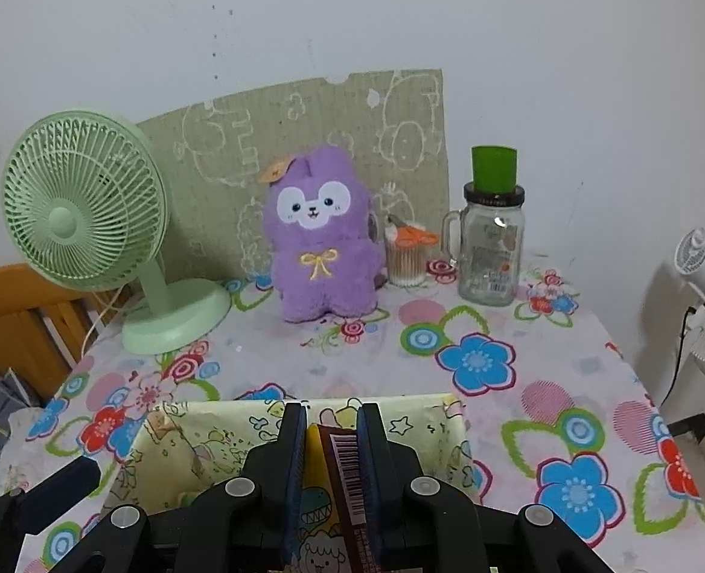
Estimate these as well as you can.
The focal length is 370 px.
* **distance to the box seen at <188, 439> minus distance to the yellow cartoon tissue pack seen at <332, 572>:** 5.5 in.
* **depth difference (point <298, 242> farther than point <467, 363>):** 2.9 in.
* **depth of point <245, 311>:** 19.3 in.
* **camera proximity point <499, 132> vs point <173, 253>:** Point <499, 132>.
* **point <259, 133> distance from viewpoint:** 18.7 in.
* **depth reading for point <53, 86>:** 15.6 in.
